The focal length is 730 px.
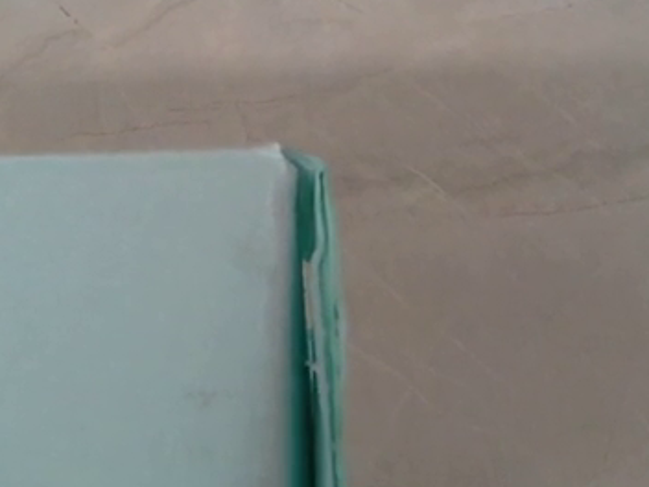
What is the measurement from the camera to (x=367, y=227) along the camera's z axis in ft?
0.771

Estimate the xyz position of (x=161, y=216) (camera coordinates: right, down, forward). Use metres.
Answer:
(-0.016, -0.003, 0.070)

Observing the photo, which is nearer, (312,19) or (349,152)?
(349,152)

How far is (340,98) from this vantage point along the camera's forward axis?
0.853ft

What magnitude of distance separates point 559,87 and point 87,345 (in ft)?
0.668

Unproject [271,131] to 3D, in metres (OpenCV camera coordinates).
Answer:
(-0.019, -0.040, 0.263)

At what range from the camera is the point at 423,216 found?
0.755ft

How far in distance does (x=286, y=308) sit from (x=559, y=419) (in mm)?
148

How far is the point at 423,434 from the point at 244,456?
0.151 meters

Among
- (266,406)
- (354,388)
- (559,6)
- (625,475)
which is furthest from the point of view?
(559,6)

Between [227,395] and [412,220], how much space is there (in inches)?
6.86

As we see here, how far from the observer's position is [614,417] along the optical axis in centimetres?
18.9

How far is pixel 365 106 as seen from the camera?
0.255 metres

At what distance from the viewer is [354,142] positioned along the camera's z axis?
0.821 ft

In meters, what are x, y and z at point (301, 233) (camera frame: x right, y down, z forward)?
(-0.002, -0.001, 0.071)

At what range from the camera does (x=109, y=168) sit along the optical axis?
0.242ft

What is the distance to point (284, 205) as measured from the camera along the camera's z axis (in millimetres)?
71

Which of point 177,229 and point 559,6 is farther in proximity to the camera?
point 559,6

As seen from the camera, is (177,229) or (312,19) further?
(312,19)

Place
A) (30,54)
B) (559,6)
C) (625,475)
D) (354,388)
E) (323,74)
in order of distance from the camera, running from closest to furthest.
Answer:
(625,475), (354,388), (559,6), (323,74), (30,54)

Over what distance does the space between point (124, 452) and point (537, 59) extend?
21.5cm

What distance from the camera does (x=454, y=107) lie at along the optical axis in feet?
0.798
